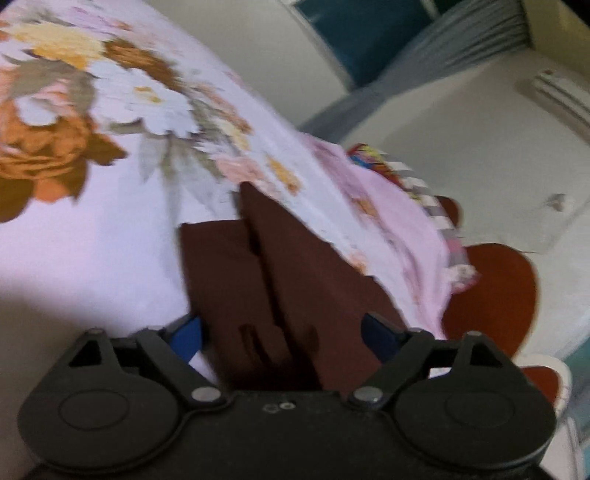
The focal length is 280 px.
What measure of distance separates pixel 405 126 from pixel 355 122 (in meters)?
0.491

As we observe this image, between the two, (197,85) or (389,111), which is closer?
(197,85)

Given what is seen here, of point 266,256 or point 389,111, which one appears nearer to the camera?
point 266,256

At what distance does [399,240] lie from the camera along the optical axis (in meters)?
0.796

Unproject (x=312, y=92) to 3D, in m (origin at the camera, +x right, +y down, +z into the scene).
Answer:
(0.151, -0.991, 1.534)

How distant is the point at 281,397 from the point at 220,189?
18.6cm

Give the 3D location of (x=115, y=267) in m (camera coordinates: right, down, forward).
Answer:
(-0.073, 0.007, 0.100)

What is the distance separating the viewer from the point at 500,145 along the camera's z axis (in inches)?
49.42

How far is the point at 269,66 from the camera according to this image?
134.1cm

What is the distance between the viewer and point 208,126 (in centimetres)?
27.6

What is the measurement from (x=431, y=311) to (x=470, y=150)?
3.927 ft

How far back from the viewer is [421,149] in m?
1.647

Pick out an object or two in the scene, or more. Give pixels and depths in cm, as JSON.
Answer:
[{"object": "dark brown garment", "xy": [295, 281], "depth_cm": 18.7}, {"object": "reddish-brown wooden headboard", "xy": [494, 295], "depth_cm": 99.2}, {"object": "floral bedsheet", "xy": [92, 229], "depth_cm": 9.9}]

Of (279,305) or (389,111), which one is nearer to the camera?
(279,305)

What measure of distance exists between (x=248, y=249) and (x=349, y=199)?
0.713m

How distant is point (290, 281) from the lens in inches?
7.24

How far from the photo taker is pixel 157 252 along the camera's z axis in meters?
0.126

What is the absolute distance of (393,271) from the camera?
72.2cm
